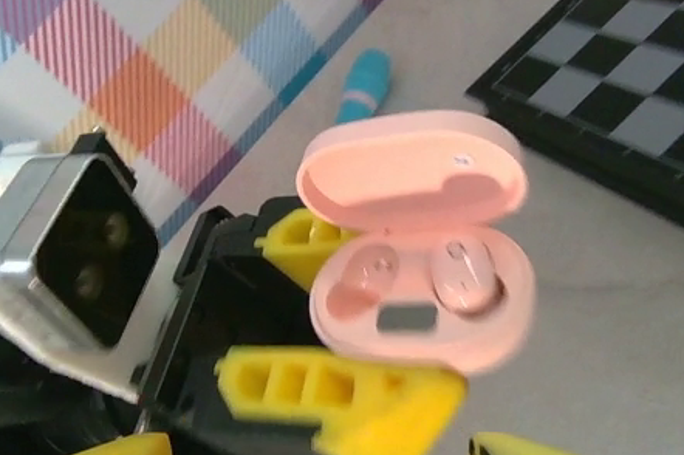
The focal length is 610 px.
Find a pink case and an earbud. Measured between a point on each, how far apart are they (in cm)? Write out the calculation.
Pink case: at (417, 180), depth ≈ 16.7 cm
Earbud: at (465, 279), depth ≈ 15.0 cm
Difference across the image ≈ 2.7 cm
Depth difference = 16.7 - 15.0 = 1.7 cm
Straight-line distance = √(difference across the image² + depth difference²) = √(2.7² + 1.7²) = 3.2 cm
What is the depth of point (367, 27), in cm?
75.3
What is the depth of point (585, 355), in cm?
39.3
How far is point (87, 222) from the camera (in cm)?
15.5
